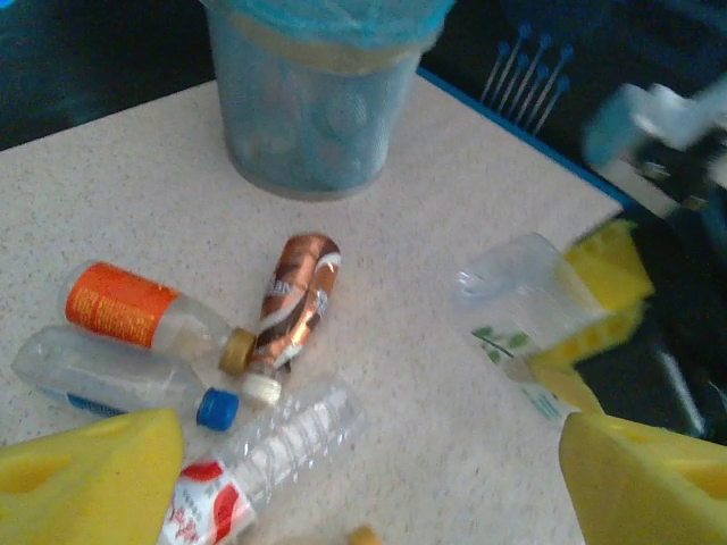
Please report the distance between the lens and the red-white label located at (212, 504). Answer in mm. Approximately 278 mm.
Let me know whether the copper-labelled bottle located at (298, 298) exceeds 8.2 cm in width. no
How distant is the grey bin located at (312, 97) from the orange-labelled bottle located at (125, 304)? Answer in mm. Estimated: 249 mm.
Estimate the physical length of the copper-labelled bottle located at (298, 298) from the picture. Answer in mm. About 165 mm.
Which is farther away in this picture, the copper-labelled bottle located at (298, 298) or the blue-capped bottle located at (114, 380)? The copper-labelled bottle is the farther one.
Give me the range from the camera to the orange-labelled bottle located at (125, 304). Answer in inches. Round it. Around 14 in.
